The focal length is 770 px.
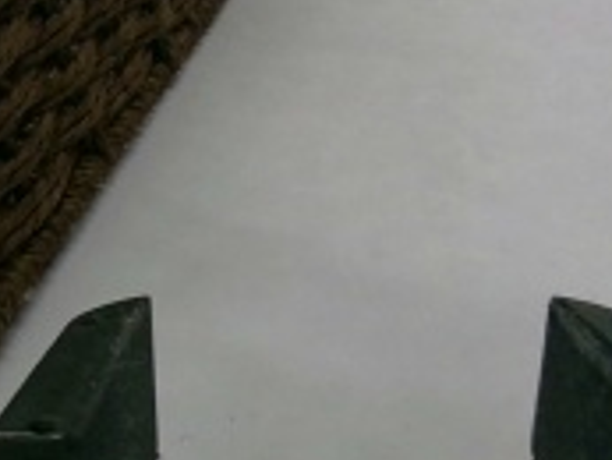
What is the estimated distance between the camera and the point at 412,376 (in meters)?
0.16

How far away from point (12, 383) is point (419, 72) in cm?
15.5

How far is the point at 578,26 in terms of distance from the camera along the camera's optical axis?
0.884ft

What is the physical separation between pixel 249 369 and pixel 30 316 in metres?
0.05

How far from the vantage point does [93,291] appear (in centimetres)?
18.2

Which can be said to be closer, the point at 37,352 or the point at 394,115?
the point at 37,352

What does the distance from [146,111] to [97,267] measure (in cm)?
5.5

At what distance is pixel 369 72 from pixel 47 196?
0.376 ft

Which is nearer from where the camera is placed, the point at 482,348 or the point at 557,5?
the point at 482,348

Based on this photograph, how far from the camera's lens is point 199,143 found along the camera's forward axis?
0.22 meters

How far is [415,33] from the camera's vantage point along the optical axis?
0.875 ft

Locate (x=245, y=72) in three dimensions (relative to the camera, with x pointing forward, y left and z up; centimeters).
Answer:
(25.0, 1.9, 4.9)

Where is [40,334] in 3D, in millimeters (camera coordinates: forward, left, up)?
(172, 60, -24)

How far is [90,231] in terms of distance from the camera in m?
0.20

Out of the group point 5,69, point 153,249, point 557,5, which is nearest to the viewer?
point 5,69

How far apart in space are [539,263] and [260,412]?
0.258 ft

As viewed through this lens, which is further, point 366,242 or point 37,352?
point 366,242

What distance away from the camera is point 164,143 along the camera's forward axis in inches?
8.79

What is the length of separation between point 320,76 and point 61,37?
0.09m

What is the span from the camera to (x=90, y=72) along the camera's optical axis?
190 mm

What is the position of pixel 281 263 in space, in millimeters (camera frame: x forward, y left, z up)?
(188, 6, -8)

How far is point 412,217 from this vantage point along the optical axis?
0.20 meters

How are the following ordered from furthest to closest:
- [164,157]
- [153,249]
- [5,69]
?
[164,157] → [153,249] → [5,69]
